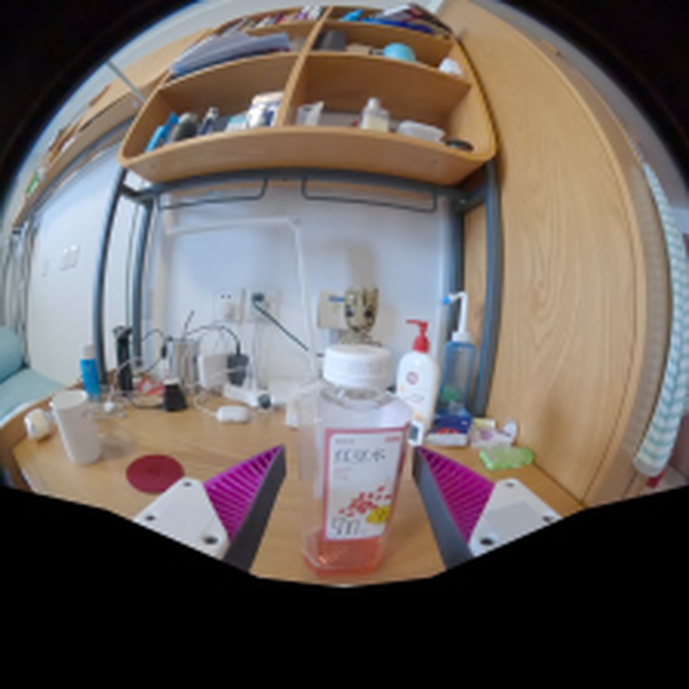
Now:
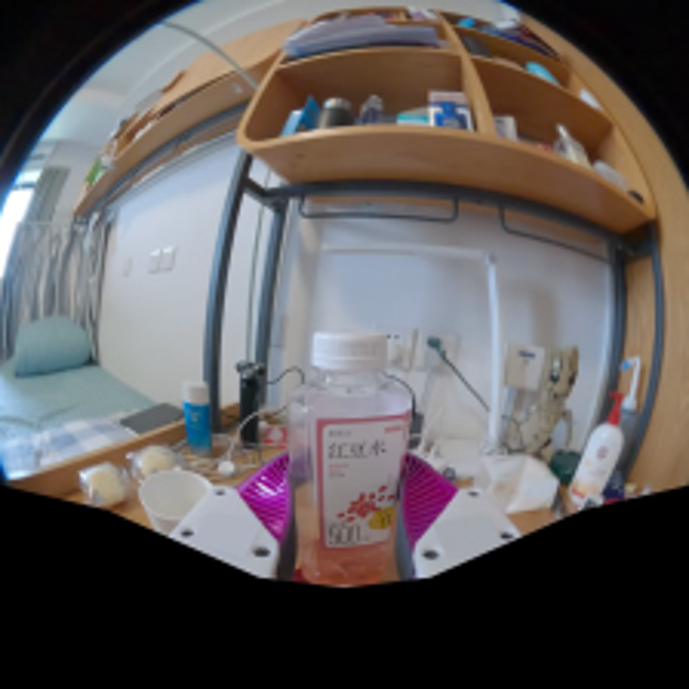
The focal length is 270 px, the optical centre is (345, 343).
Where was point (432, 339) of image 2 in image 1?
[255, 295]
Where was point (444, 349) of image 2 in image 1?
[267, 302]
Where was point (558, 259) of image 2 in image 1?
[378, 217]
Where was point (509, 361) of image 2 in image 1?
[321, 306]
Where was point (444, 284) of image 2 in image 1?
[266, 249]
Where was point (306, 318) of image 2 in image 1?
[165, 290]
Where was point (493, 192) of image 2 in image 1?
[300, 168]
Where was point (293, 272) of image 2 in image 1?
[156, 254]
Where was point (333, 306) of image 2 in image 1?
[183, 277]
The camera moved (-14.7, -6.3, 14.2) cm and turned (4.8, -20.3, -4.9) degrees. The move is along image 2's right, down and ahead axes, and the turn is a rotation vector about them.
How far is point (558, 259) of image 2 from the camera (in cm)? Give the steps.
In image 1: (378, 217)
Lens distortion: too large to triangulate
Depth ≈ 42.6 cm
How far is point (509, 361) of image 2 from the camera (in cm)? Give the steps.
In image 1: (321, 306)
Lens distortion: too large to triangulate
Depth ≈ 43.8 cm
